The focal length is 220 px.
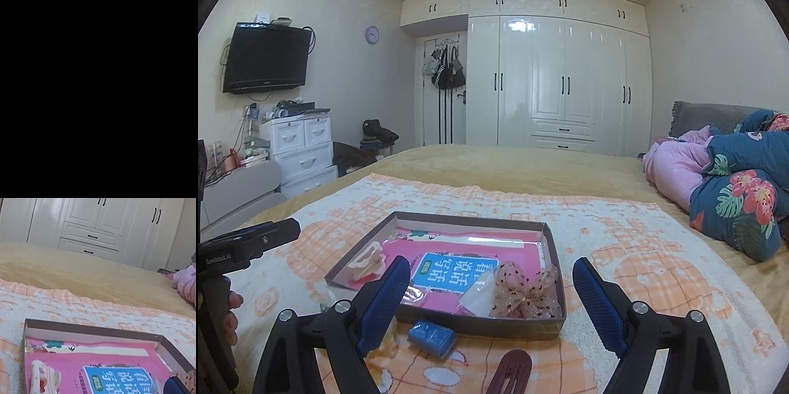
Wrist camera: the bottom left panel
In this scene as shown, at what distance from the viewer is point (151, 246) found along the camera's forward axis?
2922mm

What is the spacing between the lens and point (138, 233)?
9.255ft

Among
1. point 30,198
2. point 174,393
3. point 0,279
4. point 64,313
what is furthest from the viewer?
point 30,198

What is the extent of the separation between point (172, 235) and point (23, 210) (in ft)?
6.770

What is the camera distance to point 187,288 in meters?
1.164

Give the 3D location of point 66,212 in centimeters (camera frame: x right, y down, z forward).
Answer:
(-36.6, -105.0, 252.3)

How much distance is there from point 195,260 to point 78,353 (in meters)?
2.170

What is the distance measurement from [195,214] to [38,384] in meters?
2.978

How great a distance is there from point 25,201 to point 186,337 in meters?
2.448

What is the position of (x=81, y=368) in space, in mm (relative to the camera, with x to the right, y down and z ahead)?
(-26, 115, 328)

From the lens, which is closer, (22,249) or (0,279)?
(0,279)

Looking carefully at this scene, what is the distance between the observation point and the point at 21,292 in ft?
1.823

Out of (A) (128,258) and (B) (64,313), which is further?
(A) (128,258)

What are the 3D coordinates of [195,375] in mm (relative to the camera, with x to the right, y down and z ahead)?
(183, 139, 347)

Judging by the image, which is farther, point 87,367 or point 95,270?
point 95,270

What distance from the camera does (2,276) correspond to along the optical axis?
0.651 meters

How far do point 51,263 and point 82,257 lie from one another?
1.716 ft

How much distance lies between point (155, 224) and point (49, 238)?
145.0cm

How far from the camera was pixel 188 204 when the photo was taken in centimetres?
271.3

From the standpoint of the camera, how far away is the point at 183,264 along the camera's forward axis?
8.920ft

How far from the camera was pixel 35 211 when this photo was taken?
2425 millimetres

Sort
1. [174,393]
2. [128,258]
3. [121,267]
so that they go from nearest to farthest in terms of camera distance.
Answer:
[174,393]
[121,267]
[128,258]

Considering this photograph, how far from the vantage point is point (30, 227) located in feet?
8.129
